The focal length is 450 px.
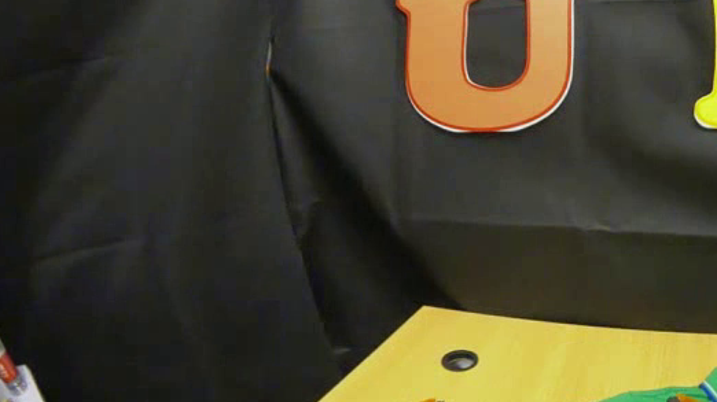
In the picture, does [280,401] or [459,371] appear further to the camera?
[280,401]

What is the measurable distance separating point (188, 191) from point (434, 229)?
0.44 metres

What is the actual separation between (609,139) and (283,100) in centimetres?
58.4

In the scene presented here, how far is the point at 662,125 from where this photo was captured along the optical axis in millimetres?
464

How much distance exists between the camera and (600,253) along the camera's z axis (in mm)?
551

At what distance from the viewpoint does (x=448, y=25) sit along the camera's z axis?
2.147ft

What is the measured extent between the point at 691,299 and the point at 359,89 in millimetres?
667

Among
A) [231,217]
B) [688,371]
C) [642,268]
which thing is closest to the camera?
[688,371]

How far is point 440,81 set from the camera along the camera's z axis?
2.210 ft

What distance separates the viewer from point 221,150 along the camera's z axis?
761 millimetres

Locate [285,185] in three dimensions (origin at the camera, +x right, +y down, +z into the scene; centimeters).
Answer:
(-14.4, -3.3, 84.1)

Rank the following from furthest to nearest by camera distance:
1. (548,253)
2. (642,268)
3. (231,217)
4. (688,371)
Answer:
1. (231,217)
2. (548,253)
3. (642,268)
4. (688,371)

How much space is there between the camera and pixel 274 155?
82.2cm

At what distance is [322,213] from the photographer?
843mm

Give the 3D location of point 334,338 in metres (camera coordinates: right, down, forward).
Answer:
(-0.068, 0.318, 0.900)

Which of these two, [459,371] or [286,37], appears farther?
[286,37]

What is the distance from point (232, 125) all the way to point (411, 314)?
1.699ft

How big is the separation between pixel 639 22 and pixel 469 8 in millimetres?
268

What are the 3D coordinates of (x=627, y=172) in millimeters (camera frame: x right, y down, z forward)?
(355, -50, 508)

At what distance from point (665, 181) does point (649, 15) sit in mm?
272

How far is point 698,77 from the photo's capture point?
1.385 ft

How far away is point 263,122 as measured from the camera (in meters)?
0.81

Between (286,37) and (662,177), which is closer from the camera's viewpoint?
(662,177)
